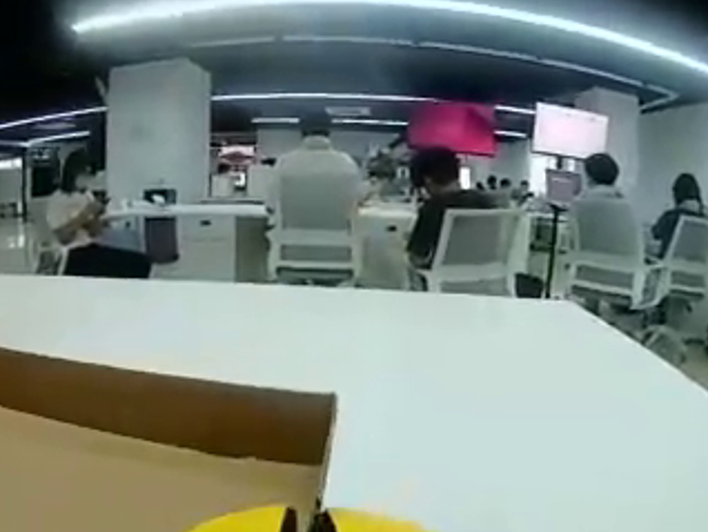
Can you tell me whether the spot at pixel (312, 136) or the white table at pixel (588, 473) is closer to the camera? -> white table at pixel (588, 473)
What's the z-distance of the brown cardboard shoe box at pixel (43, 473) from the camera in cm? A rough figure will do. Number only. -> 15
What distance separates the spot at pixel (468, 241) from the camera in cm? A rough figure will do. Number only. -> 220
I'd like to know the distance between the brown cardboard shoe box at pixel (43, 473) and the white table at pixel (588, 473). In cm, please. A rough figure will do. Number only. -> 35
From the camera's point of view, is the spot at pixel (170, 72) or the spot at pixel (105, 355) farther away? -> spot at pixel (170, 72)
